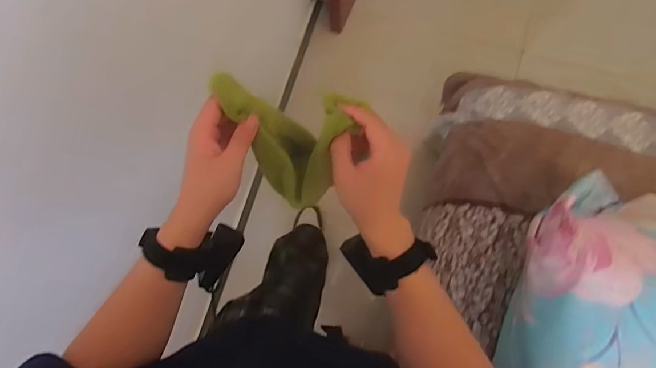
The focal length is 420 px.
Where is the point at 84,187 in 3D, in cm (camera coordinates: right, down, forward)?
(-32.3, 0.4, 56.3)

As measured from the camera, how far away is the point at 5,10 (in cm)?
40.4

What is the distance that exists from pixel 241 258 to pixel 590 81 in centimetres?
190.4

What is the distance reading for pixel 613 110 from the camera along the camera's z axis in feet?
3.18

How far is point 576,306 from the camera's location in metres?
0.55

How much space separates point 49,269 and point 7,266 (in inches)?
2.37

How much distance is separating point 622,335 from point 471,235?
1.338ft

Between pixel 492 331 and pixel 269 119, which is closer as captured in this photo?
pixel 269 119

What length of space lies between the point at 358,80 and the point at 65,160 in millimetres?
1321

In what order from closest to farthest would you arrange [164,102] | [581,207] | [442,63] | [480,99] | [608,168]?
1. [164,102]
2. [581,207]
3. [608,168]
4. [480,99]
5. [442,63]

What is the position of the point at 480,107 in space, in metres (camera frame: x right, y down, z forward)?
(0.371, -0.187, 1.035)

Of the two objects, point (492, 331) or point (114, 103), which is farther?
point (492, 331)

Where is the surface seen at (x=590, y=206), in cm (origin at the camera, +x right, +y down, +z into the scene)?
(48.6, 4.2, 78.5)

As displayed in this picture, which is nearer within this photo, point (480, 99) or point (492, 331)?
point (492, 331)

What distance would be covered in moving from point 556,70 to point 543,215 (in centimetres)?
184.5

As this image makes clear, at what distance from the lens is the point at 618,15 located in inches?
78.22

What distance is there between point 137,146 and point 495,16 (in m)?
2.15

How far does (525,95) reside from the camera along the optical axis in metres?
1.00

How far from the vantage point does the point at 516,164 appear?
3.077ft

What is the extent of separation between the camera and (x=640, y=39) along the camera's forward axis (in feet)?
6.39

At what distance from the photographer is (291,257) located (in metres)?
1.27

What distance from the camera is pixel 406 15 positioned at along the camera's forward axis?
2.48 metres

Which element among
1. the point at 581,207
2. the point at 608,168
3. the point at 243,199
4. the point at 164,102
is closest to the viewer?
the point at 164,102
